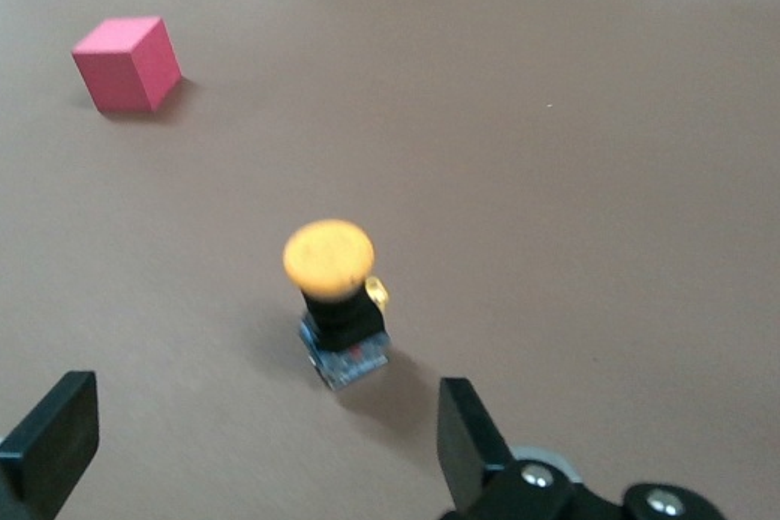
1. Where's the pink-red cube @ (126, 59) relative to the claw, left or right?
Going by the photo, left.
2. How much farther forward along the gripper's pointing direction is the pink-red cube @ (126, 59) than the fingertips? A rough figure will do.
Close to 0.32 m.
